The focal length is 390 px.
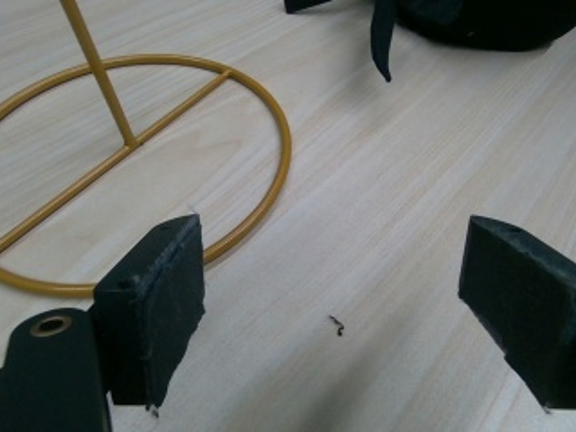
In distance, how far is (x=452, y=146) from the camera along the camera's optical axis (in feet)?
0.662

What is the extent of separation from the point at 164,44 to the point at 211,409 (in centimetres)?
22.4

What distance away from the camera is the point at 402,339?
142 millimetres

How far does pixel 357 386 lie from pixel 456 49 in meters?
0.227

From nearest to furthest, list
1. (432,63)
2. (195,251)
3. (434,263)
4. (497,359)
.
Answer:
(195,251) < (497,359) < (434,263) < (432,63)

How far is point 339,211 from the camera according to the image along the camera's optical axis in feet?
0.579

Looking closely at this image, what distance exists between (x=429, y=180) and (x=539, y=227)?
0.052m

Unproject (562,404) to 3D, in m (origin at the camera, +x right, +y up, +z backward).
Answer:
(0.051, -0.035, -0.071)

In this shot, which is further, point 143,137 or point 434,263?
point 143,137

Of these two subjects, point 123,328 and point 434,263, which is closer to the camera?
point 123,328

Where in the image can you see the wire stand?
(116, 153)

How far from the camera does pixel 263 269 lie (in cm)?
15.9

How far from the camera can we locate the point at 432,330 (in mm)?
144

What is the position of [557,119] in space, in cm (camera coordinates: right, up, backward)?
(15.2, 5.5, -21.5)

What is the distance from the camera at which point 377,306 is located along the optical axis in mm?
149

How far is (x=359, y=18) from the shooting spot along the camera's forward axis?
277 millimetres

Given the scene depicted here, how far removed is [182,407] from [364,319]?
0.070 m

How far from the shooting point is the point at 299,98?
0.224 metres
